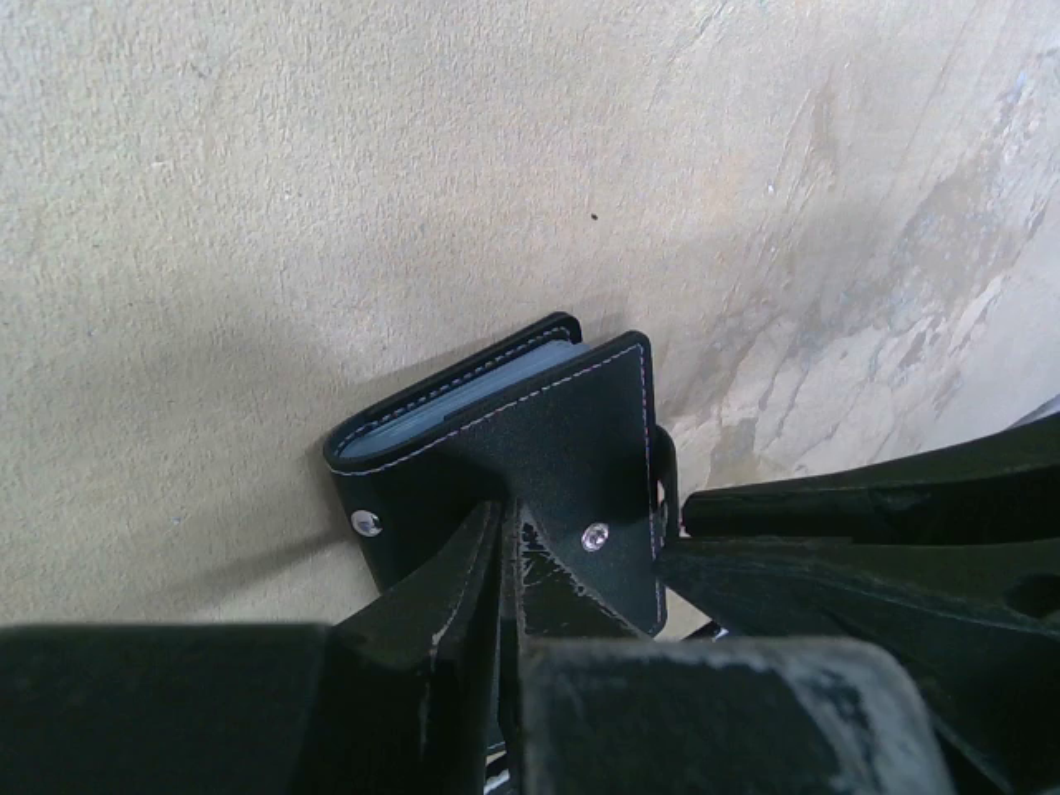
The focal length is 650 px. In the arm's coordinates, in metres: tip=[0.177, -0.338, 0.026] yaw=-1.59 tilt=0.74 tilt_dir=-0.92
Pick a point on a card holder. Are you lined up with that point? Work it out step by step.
Card holder: pixel (527, 421)
Where the gripper would land if lowered straight down: (462, 479)
Error right in the picture ≈ 0.008 m
Error up in the picture ≈ 0.020 m
Picture right, in the arm's axes = (cos(yaw), sin(yaw)) = (cos(-1.59), sin(-1.59)) = (-0.019, -1.000)
Picture up, in the arm's axes = (-sin(yaw), cos(yaw)) = (1.000, -0.019)
Move = error right · picture right + error up · picture up = 0.008 · (-0.019, -1.000) + 0.020 · (1.000, -0.019) = (0.020, -0.008) m
New position = tip + move = (0.177, -0.338) + (0.020, -0.008) = (0.197, -0.346) m
Distance to move = √(0.020² + (-0.008)²) = 0.022 m
Lined up (within 0.02 m)? 0.022 ≥ 0.02, so no
